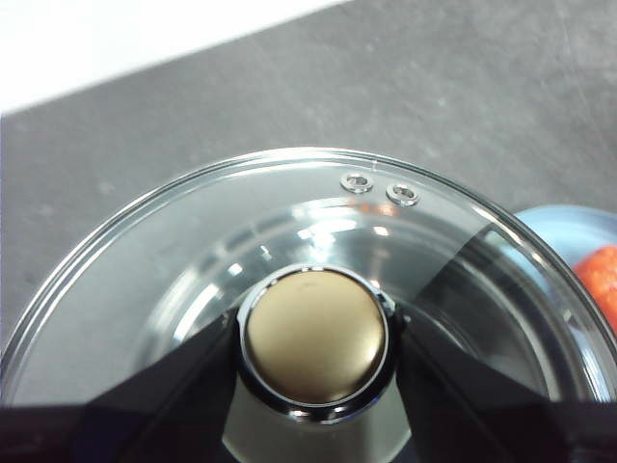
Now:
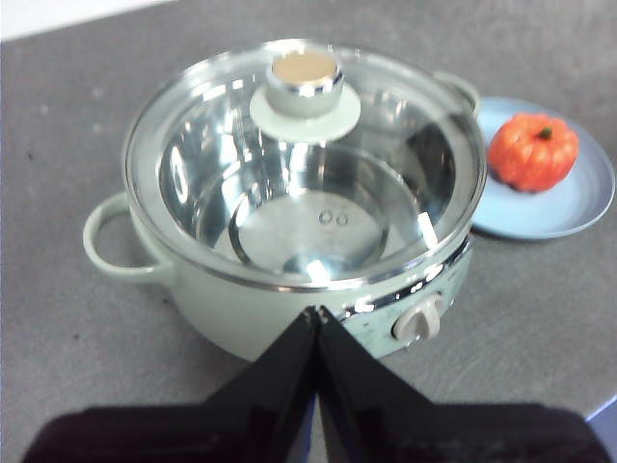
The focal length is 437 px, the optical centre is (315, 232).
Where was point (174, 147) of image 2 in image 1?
hidden
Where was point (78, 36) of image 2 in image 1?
[86, 107]
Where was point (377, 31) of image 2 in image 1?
[422, 94]
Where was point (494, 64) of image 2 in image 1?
[565, 139]
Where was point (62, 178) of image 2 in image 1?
hidden
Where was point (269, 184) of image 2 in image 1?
hidden
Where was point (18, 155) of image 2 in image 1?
[19, 275]
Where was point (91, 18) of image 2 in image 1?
[99, 83]
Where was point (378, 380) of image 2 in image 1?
on the gripper
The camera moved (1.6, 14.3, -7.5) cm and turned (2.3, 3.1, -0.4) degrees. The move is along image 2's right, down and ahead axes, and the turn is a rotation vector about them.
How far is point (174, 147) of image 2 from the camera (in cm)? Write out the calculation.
Match in image 1: hidden, so can't triangulate
Depth by eye ≈ 32.8 cm
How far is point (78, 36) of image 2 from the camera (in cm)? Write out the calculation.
Match in image 1: (86, 107)
Lens distortion: small
Corrected for the turn = (86, 107) rotated by (-2.3, -3.1, 0.4) degrees = (59, 121)
Parallax in y = 121 − 36 = 85 px
Pixels from centre = 121 − 232 = -111 px
Depth = (focal length × move down − pixels from centre × move ahead) ÷ parallax = (437 × 14.3 − (-111) × (-7.5)) ÷ 85 = (6249.1 − 832.5) ÷ 85 = 5416.6 ÷ 85 = 63.7 cm
